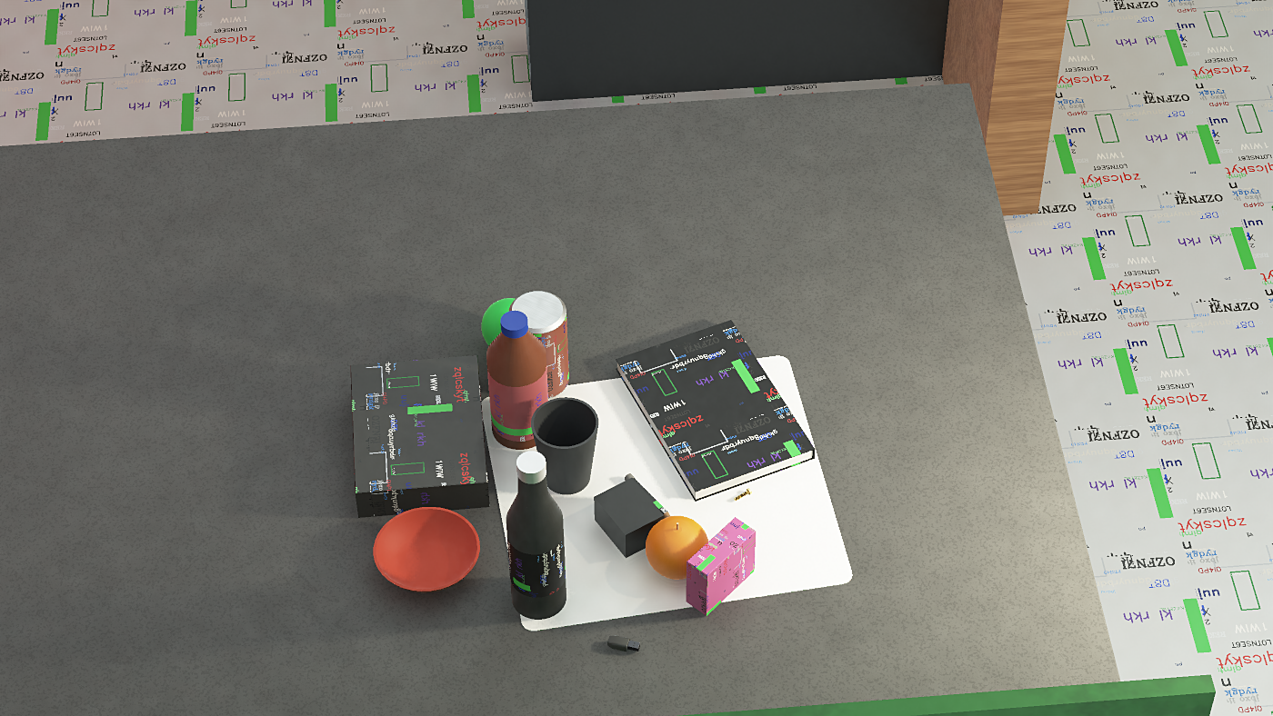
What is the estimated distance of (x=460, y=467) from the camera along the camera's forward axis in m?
2.973

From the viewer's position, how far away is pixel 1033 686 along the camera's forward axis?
282.4 centimetres

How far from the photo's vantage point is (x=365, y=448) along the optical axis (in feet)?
9.819

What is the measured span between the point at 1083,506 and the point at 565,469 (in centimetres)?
139.6

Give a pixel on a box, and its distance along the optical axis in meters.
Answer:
(720, 566), 2.849 meters

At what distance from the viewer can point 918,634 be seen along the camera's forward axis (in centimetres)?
287.1

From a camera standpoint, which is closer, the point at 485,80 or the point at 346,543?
the point at 346,543

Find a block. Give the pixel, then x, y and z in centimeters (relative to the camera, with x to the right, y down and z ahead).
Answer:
[626, 516], at (-1.0, 17.4, 292.9)

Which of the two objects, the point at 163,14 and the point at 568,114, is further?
the point at 163,14

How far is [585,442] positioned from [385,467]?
0.754 feet

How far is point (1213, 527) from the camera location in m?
4.090

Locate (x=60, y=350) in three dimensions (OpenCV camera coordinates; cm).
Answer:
(-68.2, -0.9, 315.7)

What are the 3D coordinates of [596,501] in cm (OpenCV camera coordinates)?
(-4.5, 15.8, 294.8)

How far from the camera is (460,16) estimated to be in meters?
4.900

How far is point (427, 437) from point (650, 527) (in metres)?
0.278

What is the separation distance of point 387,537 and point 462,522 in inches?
3.29

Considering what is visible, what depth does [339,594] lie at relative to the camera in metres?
2.913

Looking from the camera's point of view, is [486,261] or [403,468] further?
[486,261]

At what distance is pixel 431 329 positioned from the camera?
3.175 m
